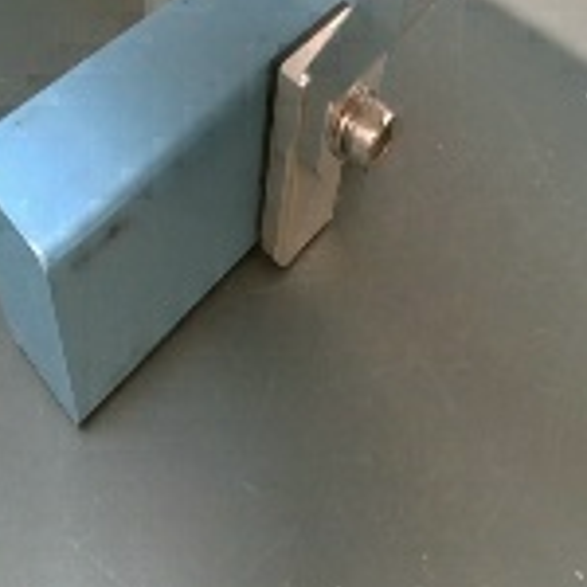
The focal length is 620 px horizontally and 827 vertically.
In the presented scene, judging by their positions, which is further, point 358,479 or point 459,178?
point 459,178

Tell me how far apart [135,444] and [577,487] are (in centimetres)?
8.6

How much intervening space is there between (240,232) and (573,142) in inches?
3.68

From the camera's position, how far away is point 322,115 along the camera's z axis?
13.5 cm

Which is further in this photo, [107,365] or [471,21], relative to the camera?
[471,21]

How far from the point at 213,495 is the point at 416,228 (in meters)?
0.07

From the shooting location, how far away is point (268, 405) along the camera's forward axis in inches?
4.97

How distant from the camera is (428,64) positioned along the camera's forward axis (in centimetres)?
18.6

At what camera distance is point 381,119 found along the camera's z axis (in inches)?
5.37

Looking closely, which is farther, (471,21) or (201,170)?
(471,21)

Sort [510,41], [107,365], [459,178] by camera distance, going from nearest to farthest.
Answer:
[107,365]
[459,178]
[510,41]

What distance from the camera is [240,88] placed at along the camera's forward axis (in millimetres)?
122

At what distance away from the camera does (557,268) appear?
153 millimetres

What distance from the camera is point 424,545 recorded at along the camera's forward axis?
4.58 inches

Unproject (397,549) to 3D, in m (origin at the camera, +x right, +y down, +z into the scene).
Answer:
(0.019, 0.035, 0.115)

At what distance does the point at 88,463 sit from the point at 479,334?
0.282ft

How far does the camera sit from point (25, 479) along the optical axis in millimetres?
112

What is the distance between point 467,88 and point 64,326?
126 millimetres

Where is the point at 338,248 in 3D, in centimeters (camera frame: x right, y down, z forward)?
(1.0, -0.8, 14.9)

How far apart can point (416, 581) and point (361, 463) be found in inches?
0.74

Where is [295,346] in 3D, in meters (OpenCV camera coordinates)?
(0.000, 0.009, 0.134)

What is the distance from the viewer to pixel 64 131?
0.361 ft

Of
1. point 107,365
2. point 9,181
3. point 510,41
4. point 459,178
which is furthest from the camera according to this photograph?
point 510,41
